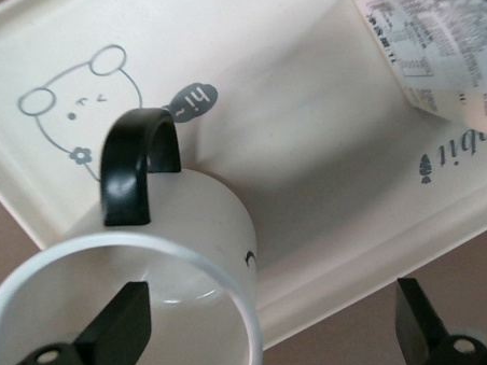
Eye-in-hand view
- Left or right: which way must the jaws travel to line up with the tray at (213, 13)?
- My answer: left.
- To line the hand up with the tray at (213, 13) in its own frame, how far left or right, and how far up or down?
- You'd move 3 cm to the left and 12 cm up.
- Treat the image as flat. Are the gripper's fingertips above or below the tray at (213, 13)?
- The gripper's fingertips appear below the tray at (213, 13) in the image.
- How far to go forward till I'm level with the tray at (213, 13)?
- 5 cm.
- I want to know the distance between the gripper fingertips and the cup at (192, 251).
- About 4 cm.
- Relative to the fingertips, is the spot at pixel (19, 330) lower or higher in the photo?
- In the photo, the spot at pixel (19, 330) appears lower than the fingertips.
